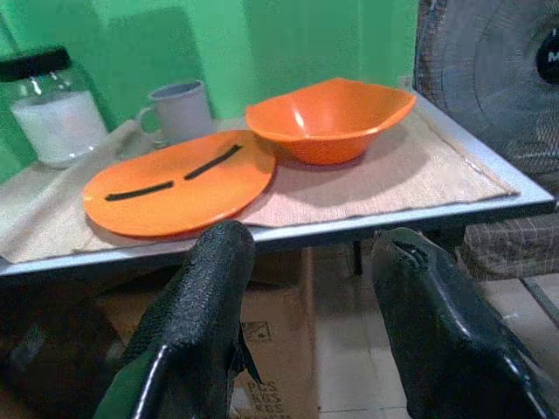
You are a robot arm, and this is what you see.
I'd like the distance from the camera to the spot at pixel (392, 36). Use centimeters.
55.4

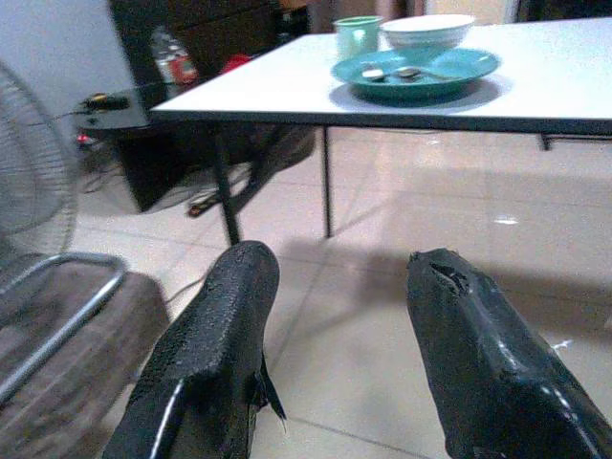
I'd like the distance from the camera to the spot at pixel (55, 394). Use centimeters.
57.1

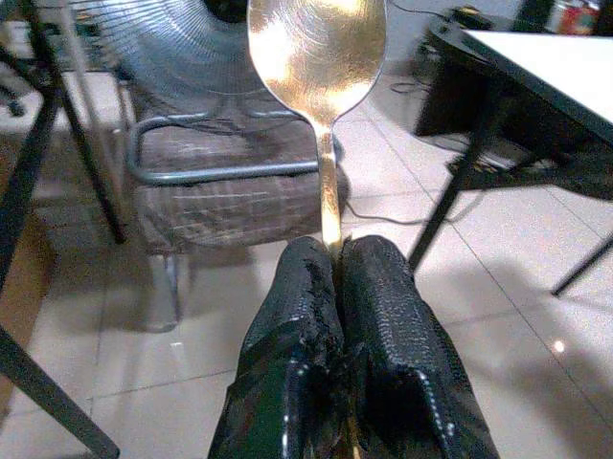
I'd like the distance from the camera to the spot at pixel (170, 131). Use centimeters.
78.1

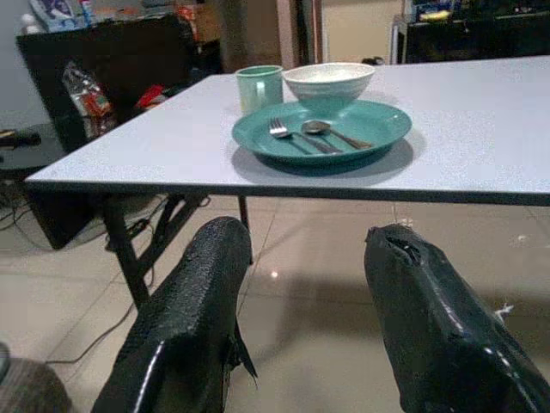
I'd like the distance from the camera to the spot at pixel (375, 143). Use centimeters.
43.8

